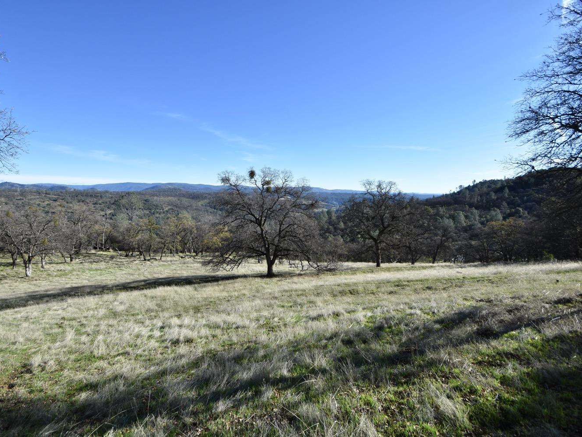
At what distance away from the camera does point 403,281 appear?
56.8 ft

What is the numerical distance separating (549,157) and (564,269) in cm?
1093

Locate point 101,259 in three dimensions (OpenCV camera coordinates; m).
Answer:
(-42.33, 9.13, 55.71)

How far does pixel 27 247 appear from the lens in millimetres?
35067

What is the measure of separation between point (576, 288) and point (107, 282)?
36678mm

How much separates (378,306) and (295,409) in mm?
7348

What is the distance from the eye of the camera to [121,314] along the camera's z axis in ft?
39.2

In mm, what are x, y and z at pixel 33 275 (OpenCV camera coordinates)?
(-36900, 8243, 35515)

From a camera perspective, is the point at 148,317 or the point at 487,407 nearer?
the point at 487,407

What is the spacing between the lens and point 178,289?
18.9 metres

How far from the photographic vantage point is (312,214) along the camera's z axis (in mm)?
24835

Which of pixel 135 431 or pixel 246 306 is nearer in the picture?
pixel 135 431

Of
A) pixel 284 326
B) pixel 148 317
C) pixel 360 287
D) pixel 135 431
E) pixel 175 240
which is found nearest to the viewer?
pixel 135 431

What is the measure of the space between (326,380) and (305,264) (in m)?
28.5

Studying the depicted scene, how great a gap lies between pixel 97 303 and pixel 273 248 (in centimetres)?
1490

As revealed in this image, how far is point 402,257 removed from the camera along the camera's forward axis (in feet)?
219

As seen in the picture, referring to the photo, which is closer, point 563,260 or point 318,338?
point 318,338

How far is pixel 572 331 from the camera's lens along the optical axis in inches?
209

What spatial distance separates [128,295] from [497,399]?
67.0 ft

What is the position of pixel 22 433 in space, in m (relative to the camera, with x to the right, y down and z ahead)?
(-3.57, 2.86, 3.30)

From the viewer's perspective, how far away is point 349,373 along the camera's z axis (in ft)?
13.9

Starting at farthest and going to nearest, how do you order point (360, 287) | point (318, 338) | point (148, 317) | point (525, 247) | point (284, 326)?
point (525, 247) > point (360, 287) > point (148, 317) > point (284, 326) > point (318, 338)

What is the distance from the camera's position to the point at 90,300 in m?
16.3
